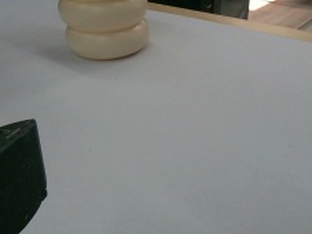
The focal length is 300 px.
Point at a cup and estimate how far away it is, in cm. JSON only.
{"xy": [103, 14], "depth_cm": 31.5}
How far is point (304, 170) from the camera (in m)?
0.198
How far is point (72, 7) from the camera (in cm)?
31.6
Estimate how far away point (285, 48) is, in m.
0.364
